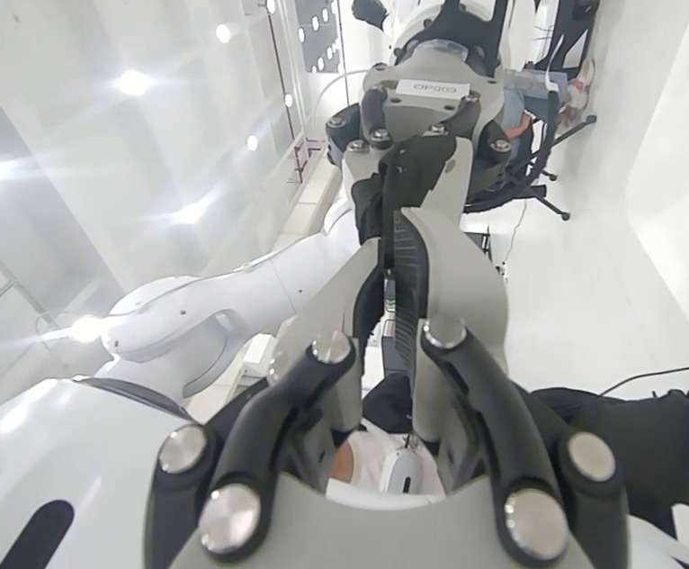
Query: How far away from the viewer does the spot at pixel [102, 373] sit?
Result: 0.47 metres
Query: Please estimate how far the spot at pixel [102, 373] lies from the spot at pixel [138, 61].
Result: 4.62 metres
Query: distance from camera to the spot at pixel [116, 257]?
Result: 4.07 metres
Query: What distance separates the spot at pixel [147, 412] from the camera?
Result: 0.39 metres
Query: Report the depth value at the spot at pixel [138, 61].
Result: 4.01 metres
